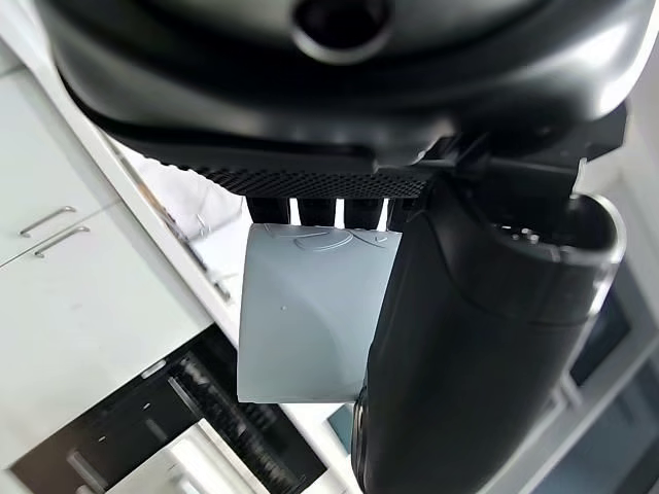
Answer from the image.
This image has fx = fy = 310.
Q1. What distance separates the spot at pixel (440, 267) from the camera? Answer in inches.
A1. 2.3 inches

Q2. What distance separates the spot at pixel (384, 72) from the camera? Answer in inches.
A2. 1.7 inches

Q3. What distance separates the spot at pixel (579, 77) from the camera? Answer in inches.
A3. 1.7 inches

